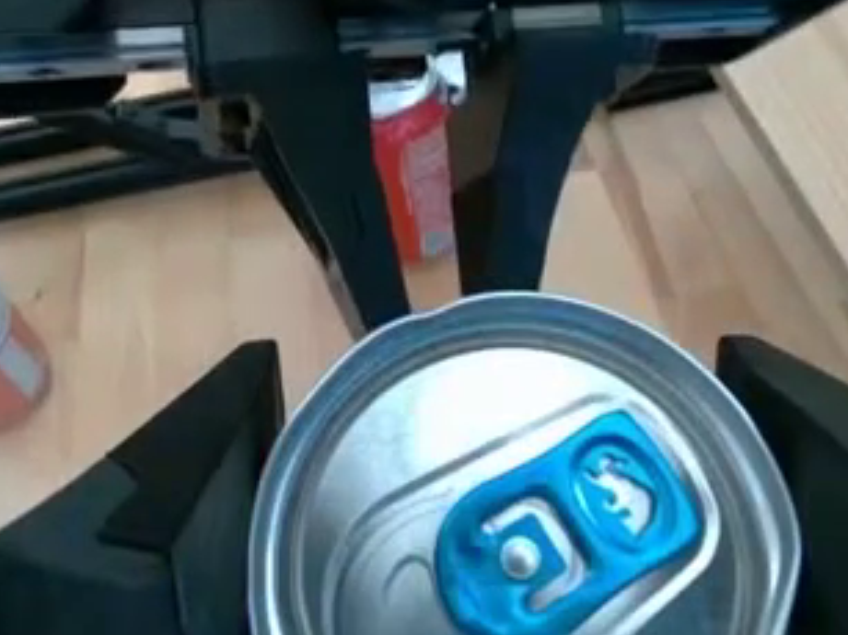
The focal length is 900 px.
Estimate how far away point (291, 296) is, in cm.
53.5
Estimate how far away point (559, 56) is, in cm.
17.2
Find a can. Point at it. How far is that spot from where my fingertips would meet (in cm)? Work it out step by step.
Where the fingertips would meet: pixel (495, 401), depth ~ 10.9 cm
Can: pixel (528, 539), depth ~ 7.8 cm
Forward = object depth - fingertip depth = 7.8 - 10.9 = -3.1 cm
Right of the fingertips ~ 0.0 cm
Down from the fingertips ~ 0.7 cm
Total distance = sqrt(forward**2 + right**2 + down**2) = sqrt((-3.1)**2 + 0.0**2 + 0.7**2) = 3.2 cm
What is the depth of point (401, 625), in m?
0.078
